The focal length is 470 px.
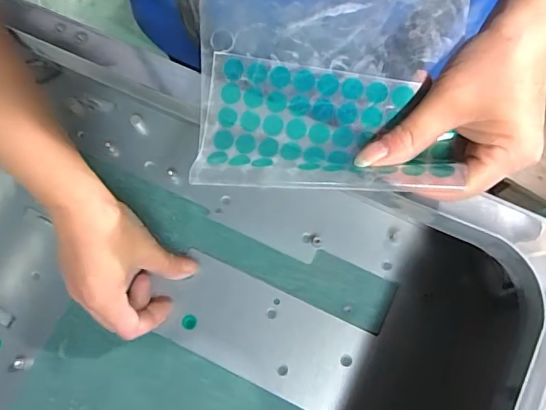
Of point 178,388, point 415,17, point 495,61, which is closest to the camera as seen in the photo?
point 495,61

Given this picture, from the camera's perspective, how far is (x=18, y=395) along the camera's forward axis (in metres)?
0.364

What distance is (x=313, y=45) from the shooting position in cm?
24.8

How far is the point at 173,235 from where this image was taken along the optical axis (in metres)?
0.392

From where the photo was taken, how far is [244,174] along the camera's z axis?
0.823 ft

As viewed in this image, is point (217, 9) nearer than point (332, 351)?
Yes

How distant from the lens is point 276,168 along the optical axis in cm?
24.7

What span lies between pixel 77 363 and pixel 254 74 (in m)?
0.263

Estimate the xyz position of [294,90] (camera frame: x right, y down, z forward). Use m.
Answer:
(0.011, -0.062, 0.256)

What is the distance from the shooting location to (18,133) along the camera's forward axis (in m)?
0.278

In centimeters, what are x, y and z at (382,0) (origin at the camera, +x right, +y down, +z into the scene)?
(5.5, -10.3, 24.1)

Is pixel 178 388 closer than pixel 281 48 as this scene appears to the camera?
No

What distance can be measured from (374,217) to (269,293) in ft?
0.344

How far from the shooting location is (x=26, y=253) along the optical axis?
1.264 ft

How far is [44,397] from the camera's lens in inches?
14.31

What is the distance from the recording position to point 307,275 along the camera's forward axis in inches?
14.94

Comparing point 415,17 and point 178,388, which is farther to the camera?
point 178,388

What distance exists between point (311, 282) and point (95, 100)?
0.818 feet

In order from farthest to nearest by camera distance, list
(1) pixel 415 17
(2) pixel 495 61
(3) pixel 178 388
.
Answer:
(3) pixel 178 388 > (1) pixel 415 17 > (2) pixel 495 61

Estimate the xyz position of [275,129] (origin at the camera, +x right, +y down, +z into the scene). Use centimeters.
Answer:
(0.1, -4.2, 26.3)

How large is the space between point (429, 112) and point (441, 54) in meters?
0.037

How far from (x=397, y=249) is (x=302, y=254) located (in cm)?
7.6

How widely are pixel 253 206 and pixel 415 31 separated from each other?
0.195 m
